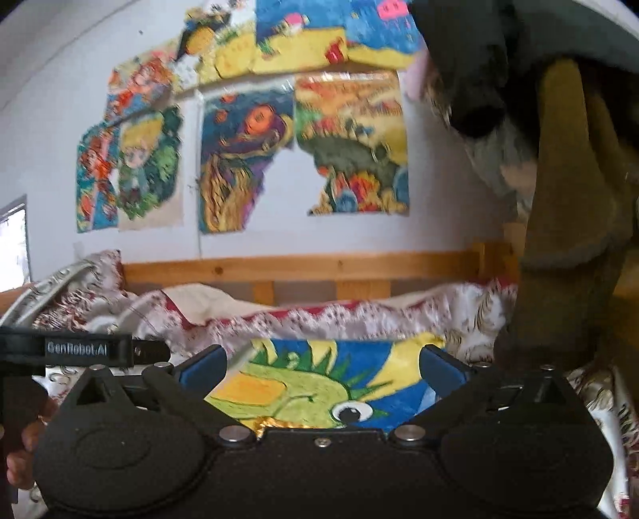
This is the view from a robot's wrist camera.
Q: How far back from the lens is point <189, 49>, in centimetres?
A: 61.7 cm
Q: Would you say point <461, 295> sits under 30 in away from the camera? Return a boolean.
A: True
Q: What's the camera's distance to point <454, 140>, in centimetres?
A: 60.5 cm
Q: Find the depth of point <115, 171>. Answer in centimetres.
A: 72.3 cm
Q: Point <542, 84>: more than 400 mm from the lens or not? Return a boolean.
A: False
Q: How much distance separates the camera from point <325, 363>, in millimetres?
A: 483 mm
